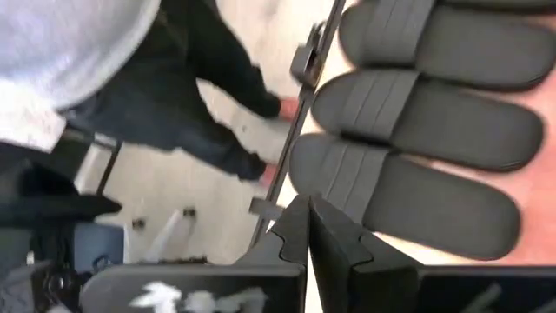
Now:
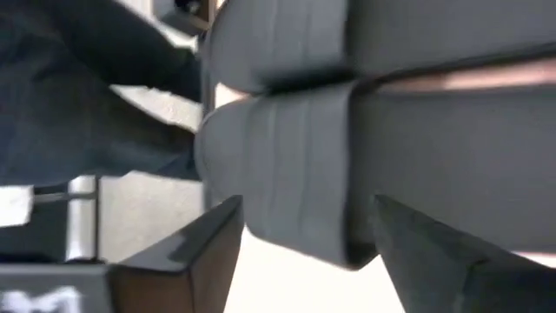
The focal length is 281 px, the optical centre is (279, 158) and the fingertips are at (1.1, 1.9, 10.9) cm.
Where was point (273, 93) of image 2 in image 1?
[343, 137]
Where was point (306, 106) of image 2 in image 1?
[364, 152]
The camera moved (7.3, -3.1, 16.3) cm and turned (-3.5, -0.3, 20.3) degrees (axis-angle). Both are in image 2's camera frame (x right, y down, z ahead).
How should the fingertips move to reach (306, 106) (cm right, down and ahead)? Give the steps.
Match in image 1: (364, 152)
Lens distortion: small
With the camera's turn undone = (364, 152) rotated by (3.5, 0.3, -20.3) degrees = (356, 105)
Shift in x = 356 - 306 = 50 px
Pixels from centre = 356 - 279 = 77 px
Depth = (focal length * move right - pixels from centre * move ahead) / shift = (281 * 7.3 - 77 * 16.3) / 50 = (2051.3 - 1255.1) / 50 = 796.2 / 50 = 15.9 cm
Right of the camera = (x - centre x) * depth / focal length = (306 - 279) * 15.9 / 281 = 1.5 cm
Down from the camera = (y - centre y) * depth / focal length = (106 - 158) * 15.9 / 281 = -2.9 cm
Offset = (right, down, depth) - fingertips = (1.5, -2.9, 15.9) - (1.1, 1.9, 10.9) = (0.4, -4.8, 5.0) cm
Between the fingers? no
